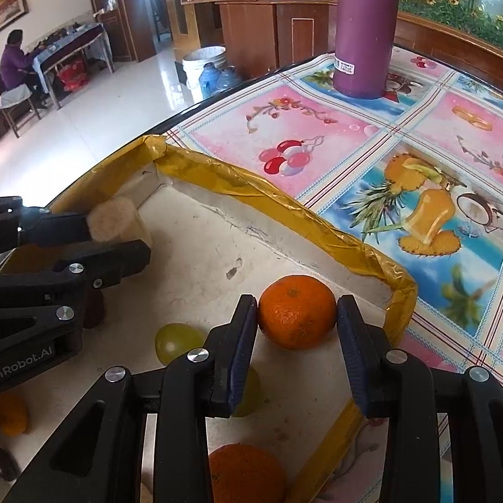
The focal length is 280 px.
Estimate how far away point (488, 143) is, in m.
0.236
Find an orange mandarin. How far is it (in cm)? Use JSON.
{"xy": [297, 311], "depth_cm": 10.7}
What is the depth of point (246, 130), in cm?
24.0
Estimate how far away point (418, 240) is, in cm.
16.7
